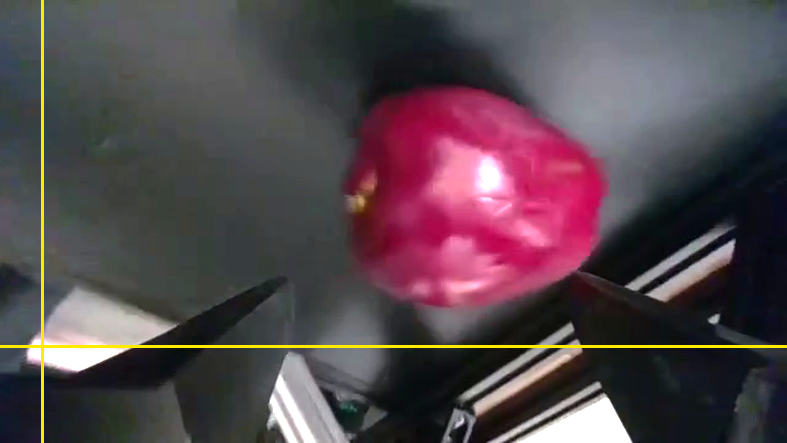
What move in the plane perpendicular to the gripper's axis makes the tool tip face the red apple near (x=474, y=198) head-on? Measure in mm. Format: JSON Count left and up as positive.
{"left_mm": -9, "up_mm": 24}

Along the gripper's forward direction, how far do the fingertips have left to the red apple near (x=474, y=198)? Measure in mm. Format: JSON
{"answer_mm": 6}

